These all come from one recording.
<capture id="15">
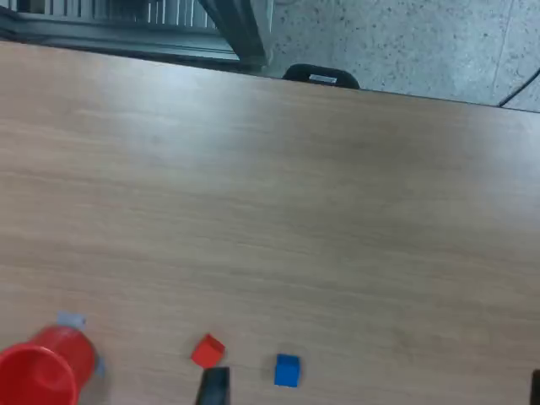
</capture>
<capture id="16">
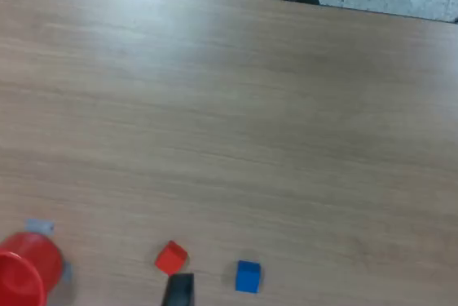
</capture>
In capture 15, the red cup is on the left.
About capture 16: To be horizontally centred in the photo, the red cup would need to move right.
